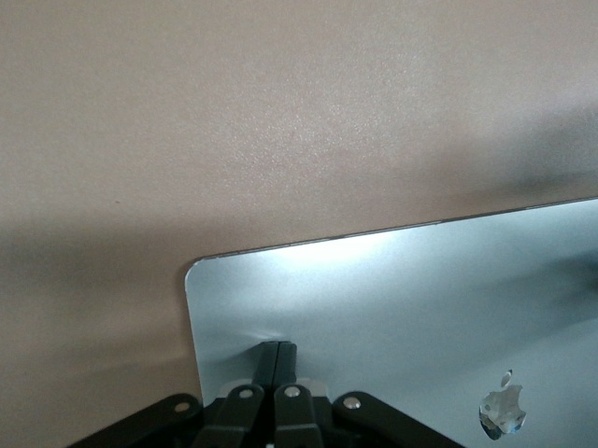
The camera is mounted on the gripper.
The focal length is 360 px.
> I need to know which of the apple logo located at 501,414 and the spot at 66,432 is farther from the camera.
the apple logo located at 501,414
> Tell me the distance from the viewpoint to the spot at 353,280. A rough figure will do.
173 mm
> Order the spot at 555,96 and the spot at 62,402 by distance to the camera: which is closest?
the spot at 62,402
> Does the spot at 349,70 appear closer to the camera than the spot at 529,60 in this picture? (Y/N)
Y
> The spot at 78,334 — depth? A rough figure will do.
149 mm
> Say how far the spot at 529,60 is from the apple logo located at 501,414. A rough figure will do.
198 mm
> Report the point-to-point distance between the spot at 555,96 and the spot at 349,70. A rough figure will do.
123 mm
